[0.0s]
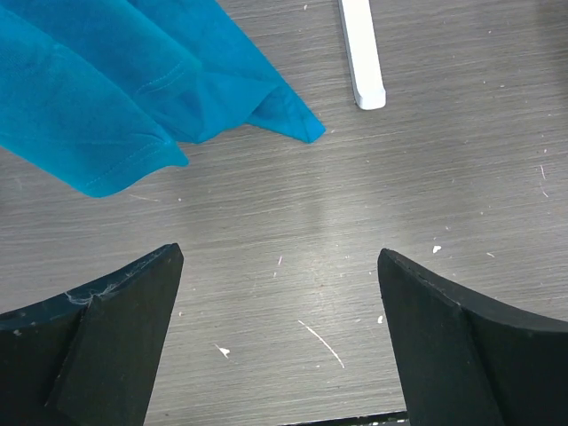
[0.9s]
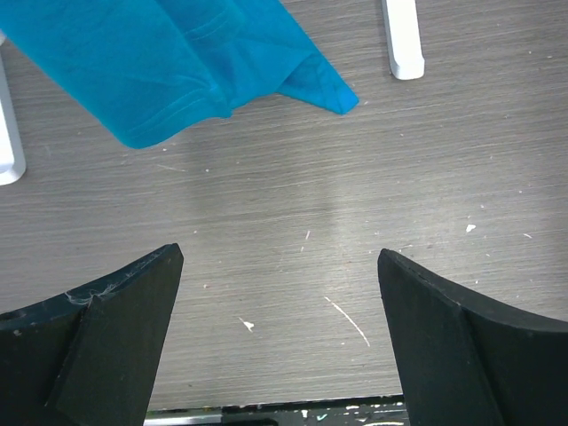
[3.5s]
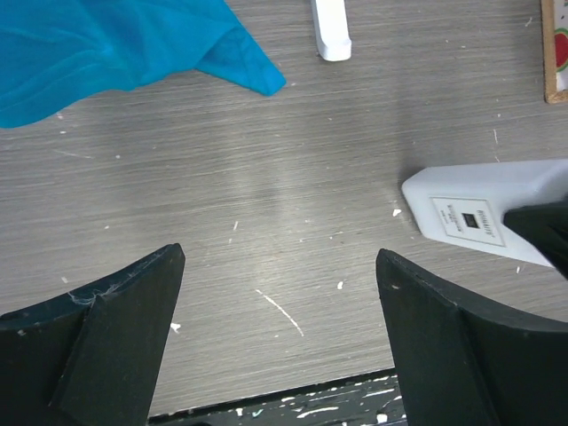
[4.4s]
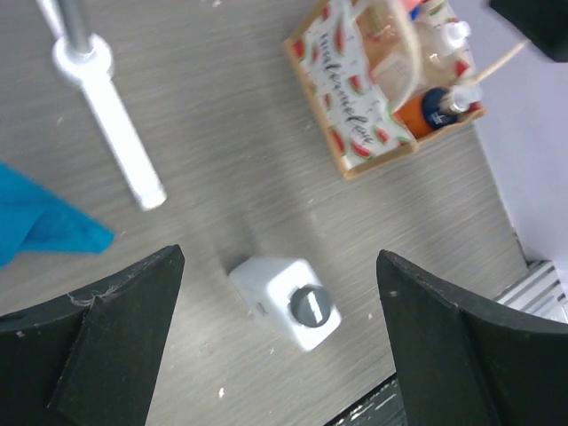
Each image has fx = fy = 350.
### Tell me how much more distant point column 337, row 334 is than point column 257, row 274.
Something like 15.0 centimeters.

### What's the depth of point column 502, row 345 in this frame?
6.5 centimeters.

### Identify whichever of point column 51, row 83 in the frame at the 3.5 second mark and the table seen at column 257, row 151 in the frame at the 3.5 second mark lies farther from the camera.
The table seen at column 257, row 151 in the frame at the 3.5 second mark, I'd say.

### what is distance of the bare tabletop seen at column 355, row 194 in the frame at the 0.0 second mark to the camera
Somewhere near 40.7 centimeters.

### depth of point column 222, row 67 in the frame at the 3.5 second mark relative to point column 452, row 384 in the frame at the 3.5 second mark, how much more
Just about 26.5 centimeters.

